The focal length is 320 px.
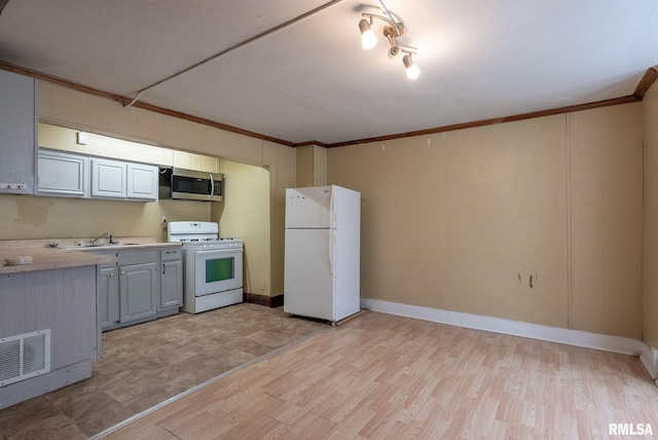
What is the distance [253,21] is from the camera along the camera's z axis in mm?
1920

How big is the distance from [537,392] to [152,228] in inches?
189

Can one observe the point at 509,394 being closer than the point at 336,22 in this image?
No

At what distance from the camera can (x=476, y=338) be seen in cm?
343

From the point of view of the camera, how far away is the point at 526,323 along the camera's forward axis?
11.4ft

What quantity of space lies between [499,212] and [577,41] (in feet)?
6.23

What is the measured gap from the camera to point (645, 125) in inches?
114

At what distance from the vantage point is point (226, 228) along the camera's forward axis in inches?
209

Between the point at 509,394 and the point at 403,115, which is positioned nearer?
the point at 509,394

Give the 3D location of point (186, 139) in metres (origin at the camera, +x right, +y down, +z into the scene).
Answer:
(-1.59, -0.90, 3.61)

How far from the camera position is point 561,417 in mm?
2025

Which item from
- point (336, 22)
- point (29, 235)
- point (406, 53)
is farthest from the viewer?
point (29, 235)

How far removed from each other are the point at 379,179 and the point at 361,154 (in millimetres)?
477

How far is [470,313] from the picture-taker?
12.5 ft

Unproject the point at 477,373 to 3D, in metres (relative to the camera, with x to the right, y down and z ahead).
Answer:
(1.20, 1.24, 2.62)

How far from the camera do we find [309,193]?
403 cm

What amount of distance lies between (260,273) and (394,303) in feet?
6.49

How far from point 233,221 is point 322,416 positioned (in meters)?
3.69

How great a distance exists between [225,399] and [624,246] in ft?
12.2

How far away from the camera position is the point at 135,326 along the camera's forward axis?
3.77 m

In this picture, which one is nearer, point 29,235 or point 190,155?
point 29,235

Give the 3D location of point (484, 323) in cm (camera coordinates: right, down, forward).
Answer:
(178, 118, 371)

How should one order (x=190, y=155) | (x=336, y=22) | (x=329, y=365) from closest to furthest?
(x=336, y=22) → (x=329, y=365) → (x=190, y=155)
